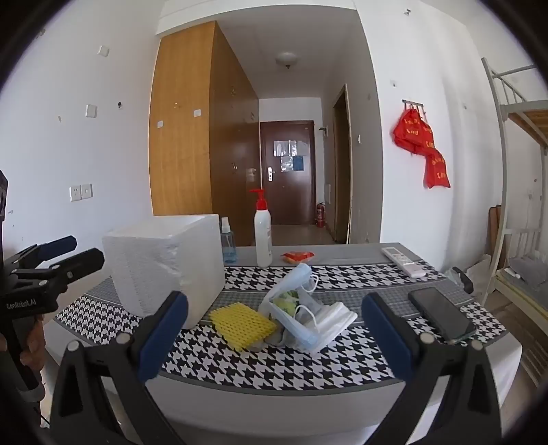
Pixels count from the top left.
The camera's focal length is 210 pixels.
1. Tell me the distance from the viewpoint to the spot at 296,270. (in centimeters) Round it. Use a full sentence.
Relative to the camera, the spot at 296,270 sits at a depth of 30 centimeters.
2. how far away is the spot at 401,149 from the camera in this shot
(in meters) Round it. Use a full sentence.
Along the camera's viewing axis, the spot at 401,149 is 1.21 meters out.
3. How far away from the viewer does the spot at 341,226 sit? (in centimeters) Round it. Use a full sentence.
The spot at 341,226 has a depth from the camera of 289 centimeters.
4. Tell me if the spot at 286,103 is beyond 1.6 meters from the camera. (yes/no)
yes
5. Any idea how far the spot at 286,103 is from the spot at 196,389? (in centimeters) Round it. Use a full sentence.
The vector from the spot at 286,103 to the spot at 196,389 has a length of 426 centimeters.
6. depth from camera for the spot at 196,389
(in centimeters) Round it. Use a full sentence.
In camera coordinates, the spot at 196,389 has a depth of 19 centimeters.
